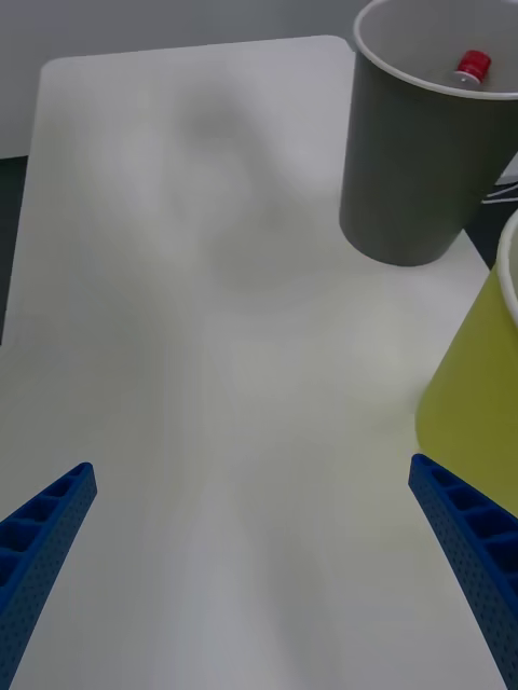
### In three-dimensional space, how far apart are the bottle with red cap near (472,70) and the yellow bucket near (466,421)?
It's about 39.3 cm.

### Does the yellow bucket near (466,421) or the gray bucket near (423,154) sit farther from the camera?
The farther one is the gray bucket.

